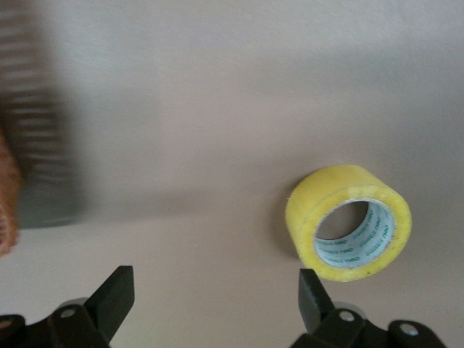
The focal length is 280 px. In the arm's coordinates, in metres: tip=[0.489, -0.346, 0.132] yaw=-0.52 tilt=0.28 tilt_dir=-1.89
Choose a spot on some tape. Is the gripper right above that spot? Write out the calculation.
Tape: at (353, 257)
Where the gripper would land: (216, 190)
Offset right in the picture ≈ 0.141 m
Offset up in the picture ≈ -0.070 m
Picture right, in the arm's axes = (cos(yaw), sin(yaw)) = (cos(-0.52), sin(-0.52)) = (0.868, -0.497)
Picture up, in the arm's axes = (-sin(yaw), cos(yaw)) = (0.497, 0.868)
Move = offset right * picture right + offset up * picture up = 0.141 * (0.868, -0.497) + (-0.070) * (0.497, 0.868) = (0.088, -0.131) m
Goal = tip + move = (0.489, -0.346) + (0.088, -0.131) = (0.577, -0.477) m
Length of the move = sqrt(0.088^2 + (-0.131)^2) = 0.158 m
Lined up (within 0.02 m)? 0.158 >= 0.02, so no
